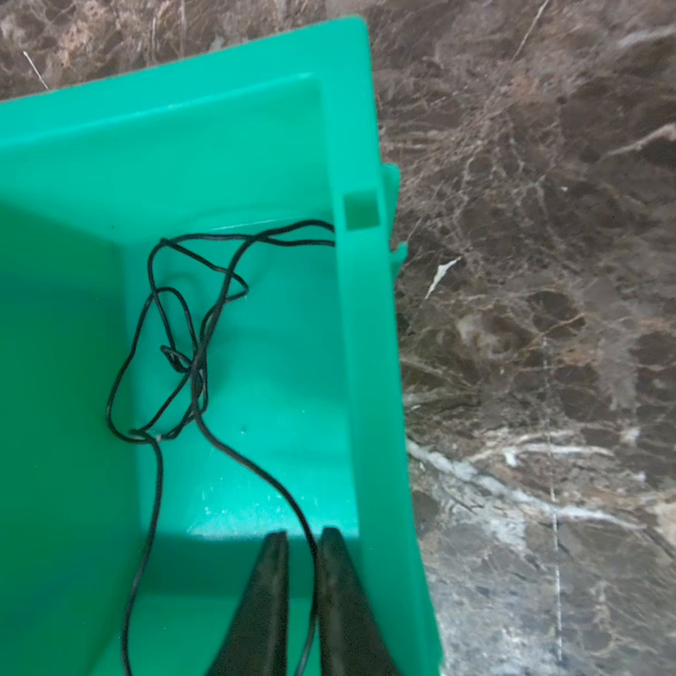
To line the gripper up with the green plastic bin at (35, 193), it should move 0.075 metres to the left and 0.073 metres up.
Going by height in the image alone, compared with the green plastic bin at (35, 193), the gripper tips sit lower.
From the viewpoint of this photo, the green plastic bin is 0.107 metres away.
